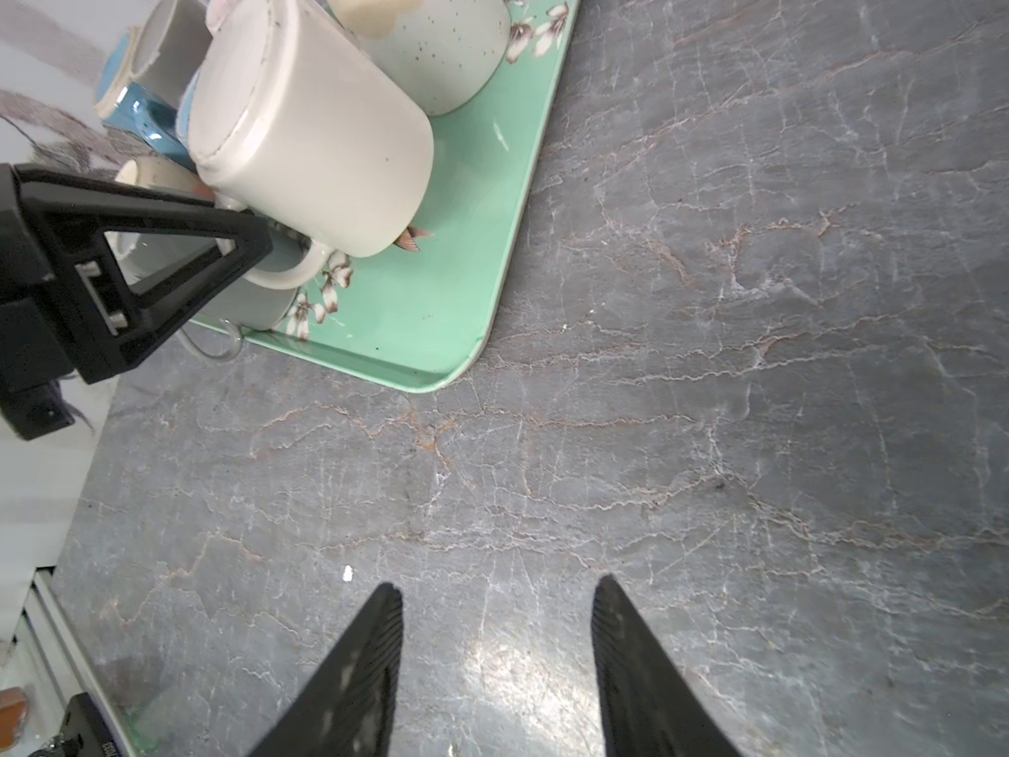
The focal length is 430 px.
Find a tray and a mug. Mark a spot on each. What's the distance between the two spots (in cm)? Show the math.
Tray: at (406, 329), depth: about 28.1 cm
Mug: at (309, 137), depth: about 17.2 cm
Difference across the image: about 6.7 cm
Depth difference = 28.1 - 17.2 = 10.9 cm
Distance = sqrt(difference across the image^2 + depth difference^2) = sqrt(6.7^2 + 10.9^2) = 12.8 cm
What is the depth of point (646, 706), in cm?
6.3
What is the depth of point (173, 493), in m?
0.399
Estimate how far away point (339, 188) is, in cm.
19.0
